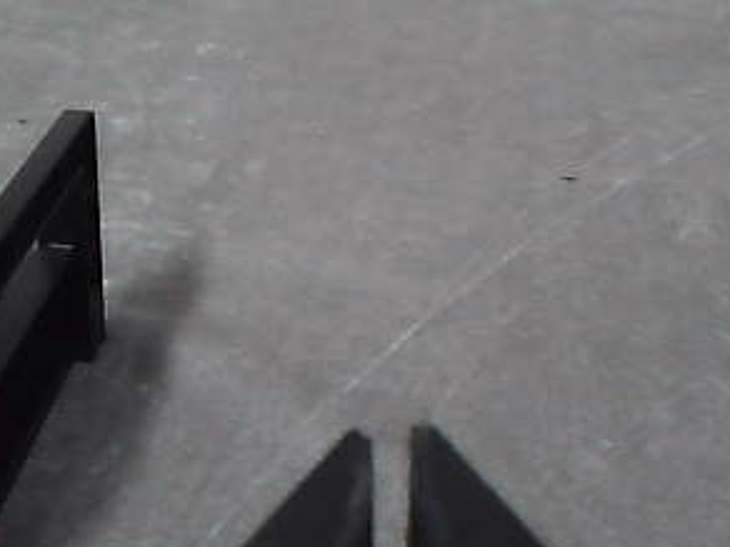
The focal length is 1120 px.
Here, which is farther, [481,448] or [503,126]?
[503,126]

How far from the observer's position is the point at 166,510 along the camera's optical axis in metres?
0.295

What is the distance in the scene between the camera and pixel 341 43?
0.559 metres

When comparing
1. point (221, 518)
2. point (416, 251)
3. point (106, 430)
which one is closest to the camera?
point (221, 518)

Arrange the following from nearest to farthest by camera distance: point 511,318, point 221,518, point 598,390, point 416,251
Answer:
point 221,518 < point 598,390 < point 511,318 < point 416,251

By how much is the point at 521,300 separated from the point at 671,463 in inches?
3.23

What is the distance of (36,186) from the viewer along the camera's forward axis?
27.6 centimetres

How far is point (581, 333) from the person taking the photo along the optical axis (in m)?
0.372

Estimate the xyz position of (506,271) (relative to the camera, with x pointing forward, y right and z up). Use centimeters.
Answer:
(40.0, 5.0, 0.1)

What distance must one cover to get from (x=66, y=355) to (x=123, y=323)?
0.034 m

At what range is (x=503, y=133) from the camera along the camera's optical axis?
49.0cm

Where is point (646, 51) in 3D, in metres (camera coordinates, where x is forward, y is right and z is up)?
(0.584, 0.148, 0.117)

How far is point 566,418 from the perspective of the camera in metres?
0.337

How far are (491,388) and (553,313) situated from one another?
0.049 m

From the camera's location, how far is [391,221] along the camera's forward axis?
0.422 metres

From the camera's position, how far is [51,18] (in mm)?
552

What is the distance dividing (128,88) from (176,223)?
0.116 meters

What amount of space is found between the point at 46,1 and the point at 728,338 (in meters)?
0.379

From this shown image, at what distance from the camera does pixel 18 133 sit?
0.454 m

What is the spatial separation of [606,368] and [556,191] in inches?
4.42

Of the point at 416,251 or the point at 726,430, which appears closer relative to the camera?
the point at 726,430

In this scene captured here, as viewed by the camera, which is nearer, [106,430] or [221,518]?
[221,518]

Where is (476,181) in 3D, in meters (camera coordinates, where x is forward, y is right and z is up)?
(0.453, 0.045, 0.037)
